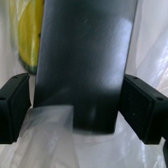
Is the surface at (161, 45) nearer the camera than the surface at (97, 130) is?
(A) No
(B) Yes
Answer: A
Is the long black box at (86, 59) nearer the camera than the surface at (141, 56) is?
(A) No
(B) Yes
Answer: B
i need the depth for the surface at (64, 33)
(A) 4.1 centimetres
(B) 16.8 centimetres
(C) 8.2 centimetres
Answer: C
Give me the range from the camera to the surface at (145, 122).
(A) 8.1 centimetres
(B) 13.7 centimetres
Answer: A
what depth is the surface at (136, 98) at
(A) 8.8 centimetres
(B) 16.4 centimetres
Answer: A
